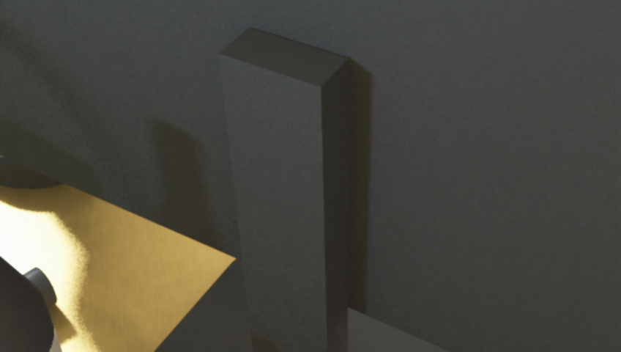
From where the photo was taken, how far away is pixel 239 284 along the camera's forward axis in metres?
0.66

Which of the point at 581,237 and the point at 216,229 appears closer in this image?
the point at 581,237

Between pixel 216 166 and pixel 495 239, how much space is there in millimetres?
169

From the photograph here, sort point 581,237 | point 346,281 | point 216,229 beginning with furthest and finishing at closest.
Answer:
1. point 216,229
2. point 346,281
3. point 581,237

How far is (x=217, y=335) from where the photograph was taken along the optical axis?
627mm

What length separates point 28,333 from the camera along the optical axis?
1.534 ft

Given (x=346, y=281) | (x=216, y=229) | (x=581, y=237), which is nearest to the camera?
(x=581, y=237)

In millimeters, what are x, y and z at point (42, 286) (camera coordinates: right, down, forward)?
(-194, 80, 641)

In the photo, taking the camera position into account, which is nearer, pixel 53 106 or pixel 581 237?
pixel 581 237

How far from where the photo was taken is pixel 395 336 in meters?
0.62

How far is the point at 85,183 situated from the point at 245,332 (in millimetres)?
153

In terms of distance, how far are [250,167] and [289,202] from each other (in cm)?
2.6

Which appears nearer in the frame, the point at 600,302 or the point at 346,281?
the point at 600,302

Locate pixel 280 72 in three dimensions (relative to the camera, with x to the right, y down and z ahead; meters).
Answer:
(-0.013, -0.046, 0.398)

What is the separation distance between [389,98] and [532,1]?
90 millimetres

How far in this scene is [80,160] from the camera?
584 millimetres

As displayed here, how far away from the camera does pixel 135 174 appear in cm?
55.9

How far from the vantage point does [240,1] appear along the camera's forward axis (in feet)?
1.38

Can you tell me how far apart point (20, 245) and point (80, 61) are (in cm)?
25.1

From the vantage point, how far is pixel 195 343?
0.62m

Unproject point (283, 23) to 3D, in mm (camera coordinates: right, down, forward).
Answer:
(-13, -72, 414)

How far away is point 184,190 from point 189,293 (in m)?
0.15

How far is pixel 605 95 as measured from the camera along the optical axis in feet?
1.14
